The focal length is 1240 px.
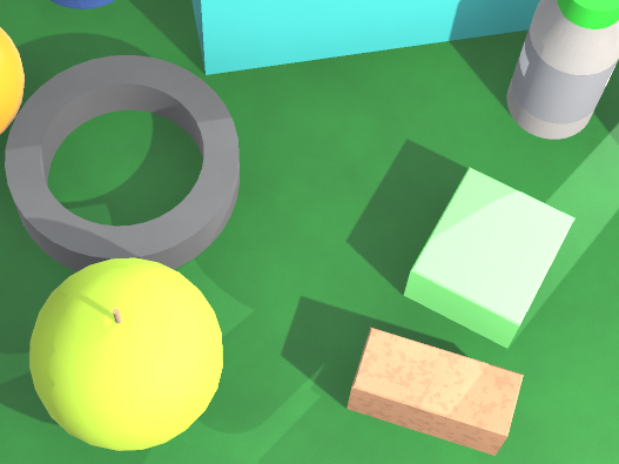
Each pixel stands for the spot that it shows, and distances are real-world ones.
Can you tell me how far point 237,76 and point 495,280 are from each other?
17.2cm

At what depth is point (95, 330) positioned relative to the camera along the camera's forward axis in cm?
48.4

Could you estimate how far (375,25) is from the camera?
0.614 meters

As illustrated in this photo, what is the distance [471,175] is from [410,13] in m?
0.094

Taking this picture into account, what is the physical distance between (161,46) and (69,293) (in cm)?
18.1

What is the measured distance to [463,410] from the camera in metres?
0.521

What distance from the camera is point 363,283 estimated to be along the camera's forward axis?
22.75 inches

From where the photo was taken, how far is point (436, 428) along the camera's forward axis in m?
0.536

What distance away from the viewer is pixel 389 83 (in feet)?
2.056

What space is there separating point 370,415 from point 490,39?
0.213 m

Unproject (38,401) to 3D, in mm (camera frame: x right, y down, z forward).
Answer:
(-120, 75, 546)

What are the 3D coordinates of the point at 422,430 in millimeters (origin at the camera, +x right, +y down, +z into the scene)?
(50, 87, 544)

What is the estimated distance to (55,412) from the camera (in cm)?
49.7

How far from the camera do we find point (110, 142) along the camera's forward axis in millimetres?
605

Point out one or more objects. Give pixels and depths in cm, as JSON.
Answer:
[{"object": "box", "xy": [488, 256], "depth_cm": 55.4}, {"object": "bottle", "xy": [570, 52], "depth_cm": 55.4}]
